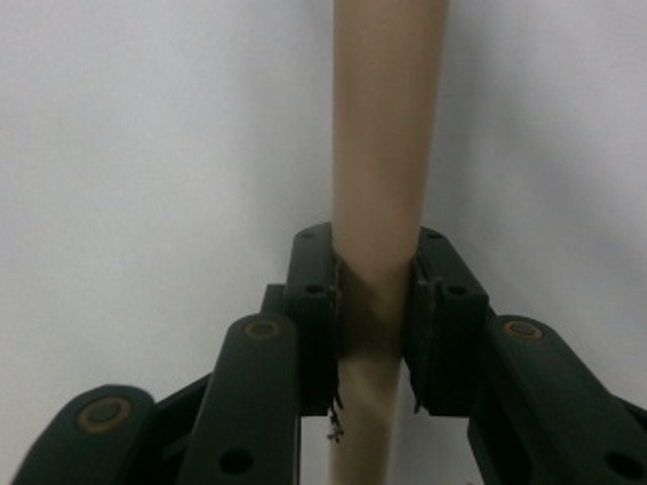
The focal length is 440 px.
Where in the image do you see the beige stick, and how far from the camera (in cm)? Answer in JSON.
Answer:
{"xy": [389, 122], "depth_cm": 6.9}

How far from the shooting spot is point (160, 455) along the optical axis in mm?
61

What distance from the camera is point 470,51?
0.12m

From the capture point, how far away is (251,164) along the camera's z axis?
0.12 metres

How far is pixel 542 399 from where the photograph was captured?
0.187ft

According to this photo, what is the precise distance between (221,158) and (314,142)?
1.01 inches

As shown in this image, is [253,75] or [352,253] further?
[253,75]

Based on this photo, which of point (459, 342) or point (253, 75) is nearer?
point (459, 342)

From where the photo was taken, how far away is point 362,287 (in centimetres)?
8.5

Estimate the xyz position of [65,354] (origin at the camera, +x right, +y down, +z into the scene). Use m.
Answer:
(-0.073, 0.032, 0.123)

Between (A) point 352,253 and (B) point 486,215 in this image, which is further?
(B) point 486,215

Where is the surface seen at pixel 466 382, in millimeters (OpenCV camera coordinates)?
(26, 26, 80)

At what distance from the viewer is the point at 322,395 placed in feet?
0.27

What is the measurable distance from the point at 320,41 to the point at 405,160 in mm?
61

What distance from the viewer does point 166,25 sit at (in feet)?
0.38

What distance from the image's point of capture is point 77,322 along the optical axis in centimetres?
12.2

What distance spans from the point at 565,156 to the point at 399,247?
70 mm

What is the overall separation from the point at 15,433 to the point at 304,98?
4.95 inches
